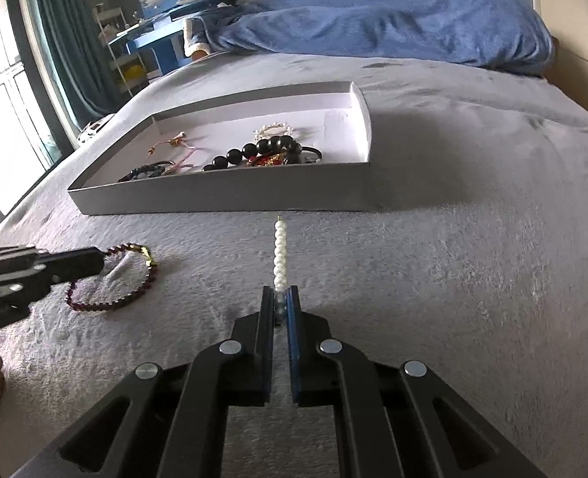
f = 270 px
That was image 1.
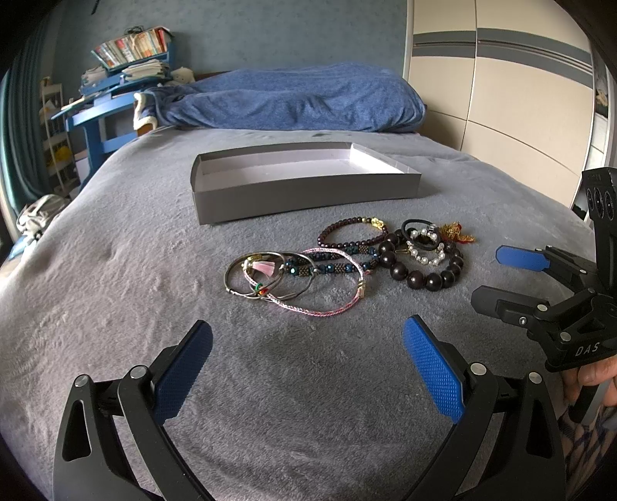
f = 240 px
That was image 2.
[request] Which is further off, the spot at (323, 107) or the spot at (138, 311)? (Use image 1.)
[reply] The spot at (323, 107)
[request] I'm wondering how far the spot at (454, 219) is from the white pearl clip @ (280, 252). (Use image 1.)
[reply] 115 millimetres
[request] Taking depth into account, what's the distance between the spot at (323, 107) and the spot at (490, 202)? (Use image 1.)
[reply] 218 millimetres
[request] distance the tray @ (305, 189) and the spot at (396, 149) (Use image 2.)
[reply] 526 millimetres
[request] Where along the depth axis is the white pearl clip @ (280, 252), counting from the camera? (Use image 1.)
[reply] 134 millimetres
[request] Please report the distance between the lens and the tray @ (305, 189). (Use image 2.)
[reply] 237 millimetres
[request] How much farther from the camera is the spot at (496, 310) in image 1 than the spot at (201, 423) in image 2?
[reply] 24 millimetres
